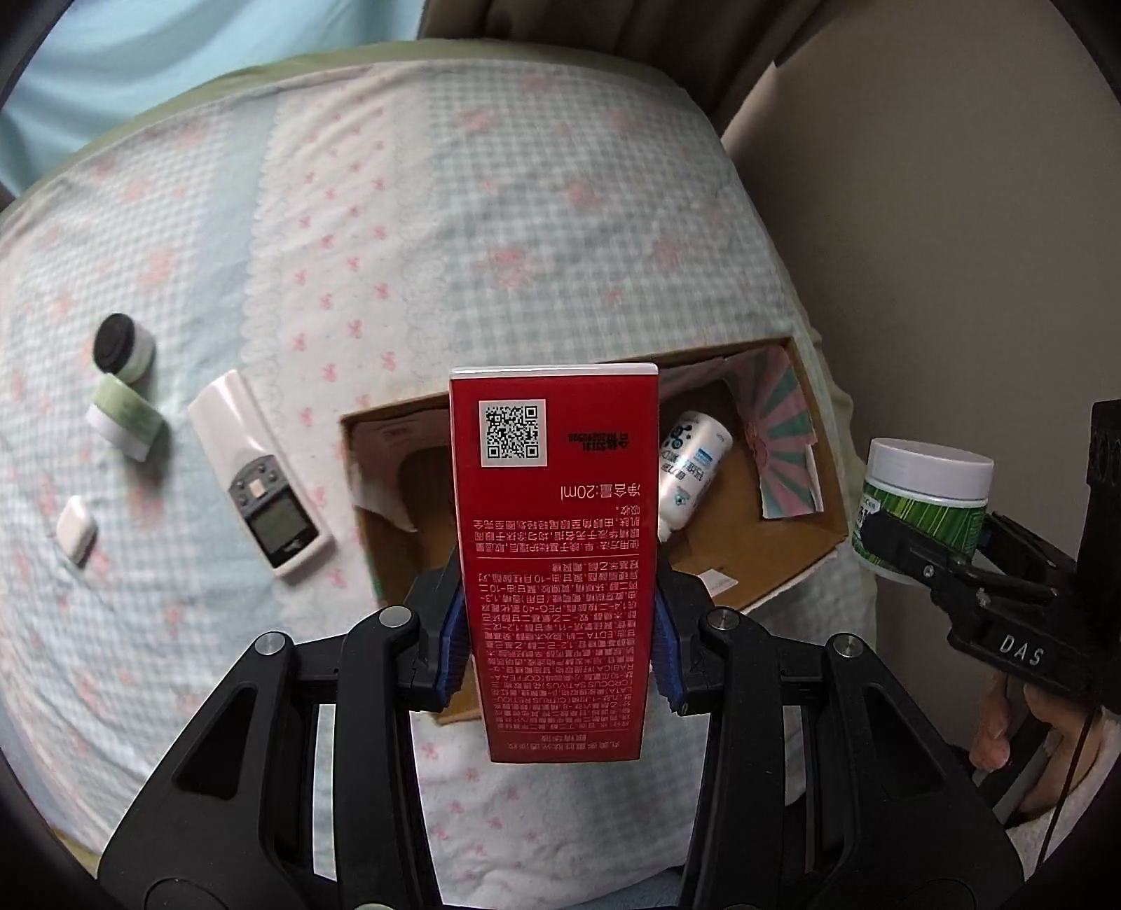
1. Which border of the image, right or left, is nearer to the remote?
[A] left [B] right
A
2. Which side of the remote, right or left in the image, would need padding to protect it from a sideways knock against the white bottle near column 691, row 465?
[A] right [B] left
A
